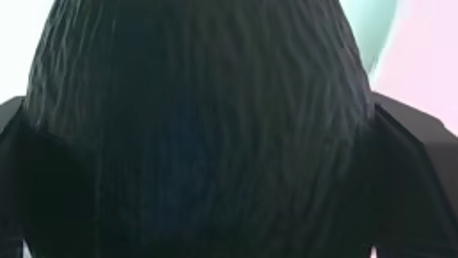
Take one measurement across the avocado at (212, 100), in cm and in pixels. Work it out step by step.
Real size ≈ 5.1 cm
Edges: (25, 100), (371, 100)
Size in the image = 371 − 25 = 346 px
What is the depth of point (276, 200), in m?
0.090
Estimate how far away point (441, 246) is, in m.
0.087
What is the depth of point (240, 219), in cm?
8.9
